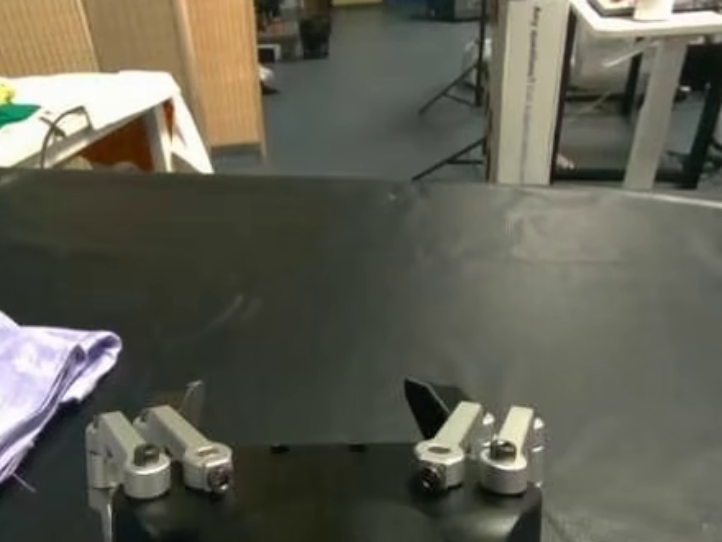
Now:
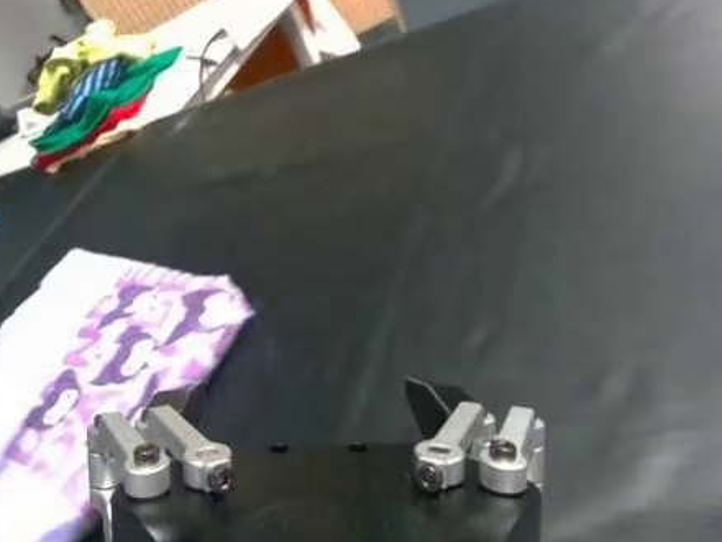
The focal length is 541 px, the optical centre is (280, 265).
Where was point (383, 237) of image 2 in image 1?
[122, 332]
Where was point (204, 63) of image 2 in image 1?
[53, 130]
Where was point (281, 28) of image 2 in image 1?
[141, 123]
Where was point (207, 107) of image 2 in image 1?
[36, 173]
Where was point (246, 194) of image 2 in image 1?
[33, 264]
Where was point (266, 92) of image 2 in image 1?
[91, 179]
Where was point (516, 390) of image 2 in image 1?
hidden
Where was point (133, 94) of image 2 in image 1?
out of view
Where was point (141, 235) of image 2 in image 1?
out of view
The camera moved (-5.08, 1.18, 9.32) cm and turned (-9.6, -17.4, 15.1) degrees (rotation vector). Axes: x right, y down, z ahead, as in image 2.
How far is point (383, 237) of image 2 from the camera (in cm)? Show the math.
Match in image 1: (122, 332)
Lens distortion: small
Corrected for the turn = (122, 332) rotated by (9.6, 17.4, -15.1) degrees = (300, 256)
Parallax in x = 300 - 383 = -83 px
Pixels from centre = 300 - 280 = 20 px
Depth = (focal length * move right - pixels from centre * move ahead) / parallax = (541 * (-5.08) - 20 * 9.32) / (-83) = (-2748.28 - 186.4) / (-83) = -2934.68 / (-83) = 35.4 cm
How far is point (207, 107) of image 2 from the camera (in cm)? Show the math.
Match in image 1: (36, 173)
Lens distortion: small
Corrected for the turn = (36, 173) rotated by (9.6, 17.4, -15.1) degrees = (183, 133)
Parallax in y = 133 - 107 = 26 px
Pixels from centre = 133 - 265 = -132 px
Depth = (focal length * move down - pixels from centre * move ahead) / parallax = (541 * 1.18 - (-132) * 9.32) / 26 = (638.38 - (-1230.24)) / 26 = 1868.62 / 26 = 71.9 cm
